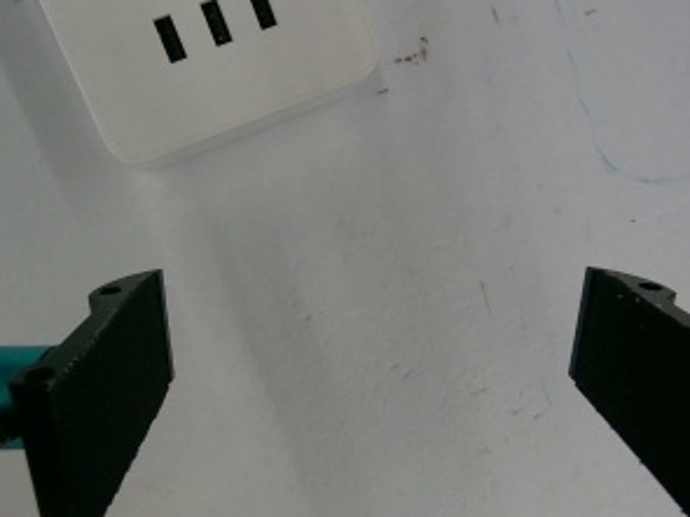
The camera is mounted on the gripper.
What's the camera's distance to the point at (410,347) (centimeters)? 20.0 centimetres
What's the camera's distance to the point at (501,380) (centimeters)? 21.1 centimetres
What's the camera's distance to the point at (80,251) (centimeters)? 16.9 centimetres
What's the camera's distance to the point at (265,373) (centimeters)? 18.8 centimetres
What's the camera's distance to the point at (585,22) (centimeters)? 19.8 centimetres
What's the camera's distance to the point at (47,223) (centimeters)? 16.5 centimetres
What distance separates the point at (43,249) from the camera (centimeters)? 16.6 centimetres
